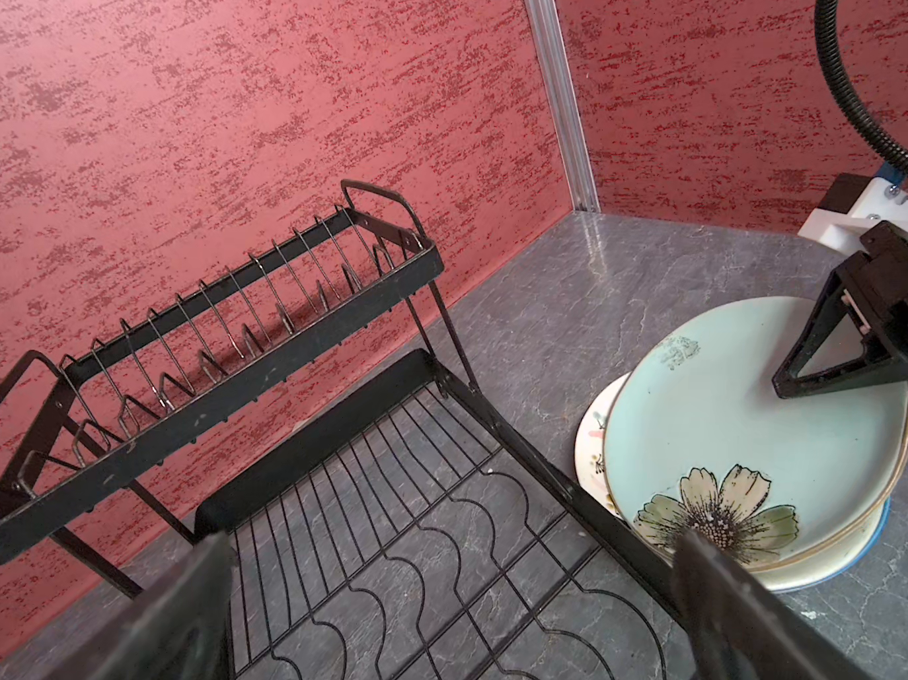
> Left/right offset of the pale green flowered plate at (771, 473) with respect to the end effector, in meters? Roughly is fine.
right 0.20
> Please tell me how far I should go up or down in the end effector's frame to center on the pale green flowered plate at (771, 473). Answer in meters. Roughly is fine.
down 0.12
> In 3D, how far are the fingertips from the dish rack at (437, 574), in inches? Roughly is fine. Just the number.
12
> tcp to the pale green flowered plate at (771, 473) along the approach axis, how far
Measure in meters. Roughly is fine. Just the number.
0.13
